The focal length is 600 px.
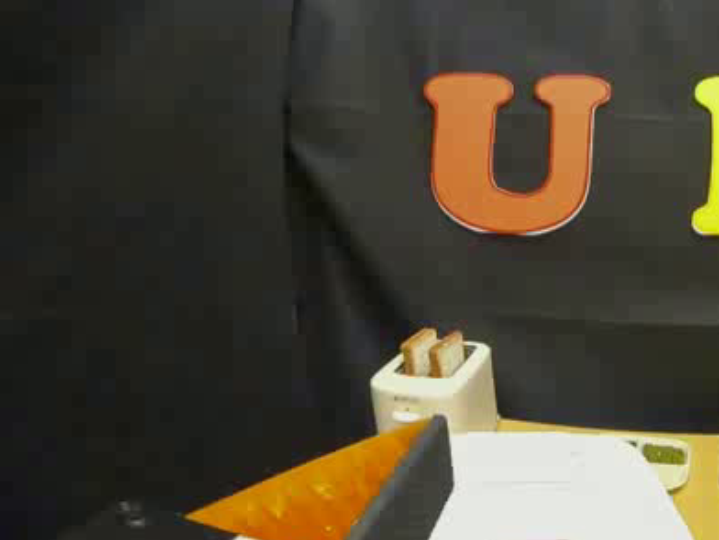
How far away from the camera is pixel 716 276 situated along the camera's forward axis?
81.8 cm

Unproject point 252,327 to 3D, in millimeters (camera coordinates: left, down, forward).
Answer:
(202, 121, 1059)

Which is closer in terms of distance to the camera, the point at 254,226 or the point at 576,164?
the point at 576,164

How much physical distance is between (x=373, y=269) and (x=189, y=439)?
0.498m

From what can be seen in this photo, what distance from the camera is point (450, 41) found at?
0.972 m

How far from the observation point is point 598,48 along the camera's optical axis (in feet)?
2.819

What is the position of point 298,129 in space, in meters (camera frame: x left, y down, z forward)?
(0.124, -0.281, 1.059)

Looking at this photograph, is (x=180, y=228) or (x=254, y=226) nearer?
(x=180, y=228)

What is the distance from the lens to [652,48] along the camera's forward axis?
2.681 feet

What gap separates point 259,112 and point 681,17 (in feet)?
2.527

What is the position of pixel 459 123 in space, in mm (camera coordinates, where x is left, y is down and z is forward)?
(-169, -287, 979)

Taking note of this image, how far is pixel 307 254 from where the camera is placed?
3.649 feet

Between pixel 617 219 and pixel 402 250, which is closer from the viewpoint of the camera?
pixel 617 219

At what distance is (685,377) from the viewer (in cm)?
86.1

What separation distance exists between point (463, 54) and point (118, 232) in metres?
0.685

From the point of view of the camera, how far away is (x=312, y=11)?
102.9 cm

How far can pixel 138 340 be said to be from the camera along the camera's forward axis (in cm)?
90.7

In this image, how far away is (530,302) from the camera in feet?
3.150

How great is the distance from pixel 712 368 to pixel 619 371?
16.1 cm

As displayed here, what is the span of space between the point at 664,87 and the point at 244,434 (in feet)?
3.382

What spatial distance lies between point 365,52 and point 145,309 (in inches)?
25.26
